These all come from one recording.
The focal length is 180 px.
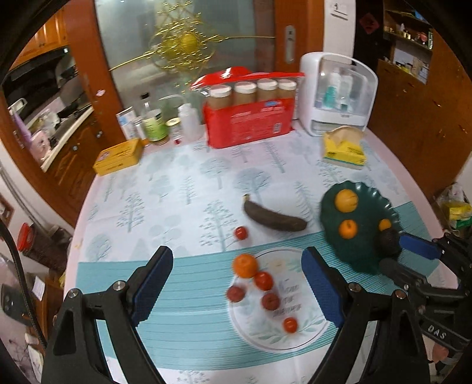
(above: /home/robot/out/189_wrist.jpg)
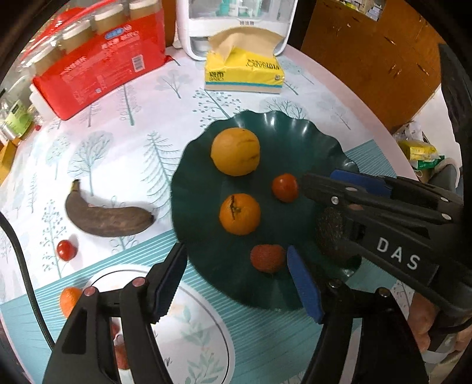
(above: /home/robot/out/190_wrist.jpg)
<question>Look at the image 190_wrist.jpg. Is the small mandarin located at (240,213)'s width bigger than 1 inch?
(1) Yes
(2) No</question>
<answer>1</answer>
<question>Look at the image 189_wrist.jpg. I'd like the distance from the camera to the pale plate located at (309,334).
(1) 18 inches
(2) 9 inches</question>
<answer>2</answer>
